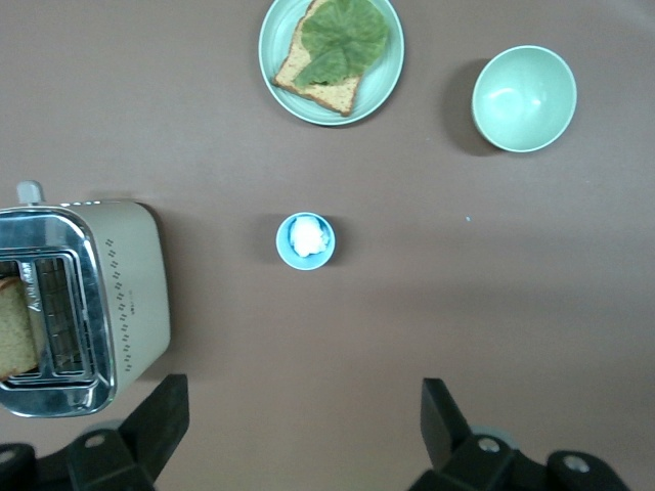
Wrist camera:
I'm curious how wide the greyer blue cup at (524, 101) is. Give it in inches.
5.3 inches
